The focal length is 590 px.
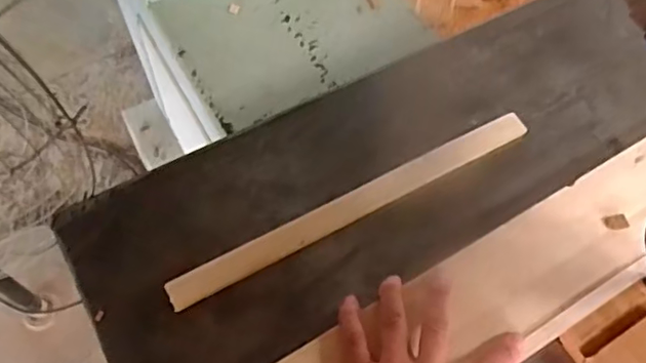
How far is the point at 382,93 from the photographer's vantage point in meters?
0.57

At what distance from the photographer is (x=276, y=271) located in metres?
0.49

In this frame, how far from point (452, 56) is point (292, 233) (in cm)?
25.3

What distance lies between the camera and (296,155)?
53.9 centimetres

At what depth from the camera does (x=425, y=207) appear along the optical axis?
0.53 m

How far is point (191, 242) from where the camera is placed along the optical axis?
1.635ft

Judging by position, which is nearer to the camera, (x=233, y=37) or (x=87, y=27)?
(x=233, y=37)

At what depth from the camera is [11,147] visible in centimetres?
153.9

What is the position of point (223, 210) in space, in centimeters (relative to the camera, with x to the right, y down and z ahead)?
(-8.7, 2.5, 51.6)

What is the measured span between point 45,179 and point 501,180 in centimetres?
139.8

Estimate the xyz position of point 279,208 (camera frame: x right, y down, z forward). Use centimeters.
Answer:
(-3.8, 2.4, 52.1)

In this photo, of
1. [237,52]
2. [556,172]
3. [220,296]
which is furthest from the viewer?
[237,52]

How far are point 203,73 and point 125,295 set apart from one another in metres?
0.49

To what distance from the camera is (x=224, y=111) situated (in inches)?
33.79

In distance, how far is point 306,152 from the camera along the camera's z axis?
0.54 meters

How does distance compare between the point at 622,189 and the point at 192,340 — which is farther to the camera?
the point at 622,189

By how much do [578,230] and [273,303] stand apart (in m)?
0.26

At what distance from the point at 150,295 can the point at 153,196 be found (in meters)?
0.09

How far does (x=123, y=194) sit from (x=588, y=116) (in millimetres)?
448

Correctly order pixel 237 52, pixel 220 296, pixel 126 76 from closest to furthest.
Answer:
pixel 220 296 < pixel 237 52 < pixel 126 76

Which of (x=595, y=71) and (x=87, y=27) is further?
(x=87, y=27)

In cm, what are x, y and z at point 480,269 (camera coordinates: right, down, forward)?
(12.6, 7.0, 47.4)

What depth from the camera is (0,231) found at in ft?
5.11
